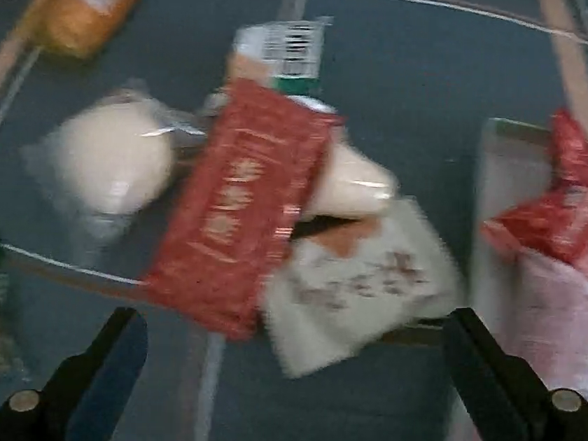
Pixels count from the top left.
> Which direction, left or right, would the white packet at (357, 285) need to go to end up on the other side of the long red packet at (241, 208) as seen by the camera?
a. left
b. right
a. left
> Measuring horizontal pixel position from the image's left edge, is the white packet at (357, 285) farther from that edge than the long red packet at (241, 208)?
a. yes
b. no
a. yes
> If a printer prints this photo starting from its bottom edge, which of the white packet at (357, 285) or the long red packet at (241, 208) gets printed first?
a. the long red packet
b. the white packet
b. the white packet
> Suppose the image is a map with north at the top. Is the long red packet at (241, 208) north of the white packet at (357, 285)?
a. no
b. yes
b. yes
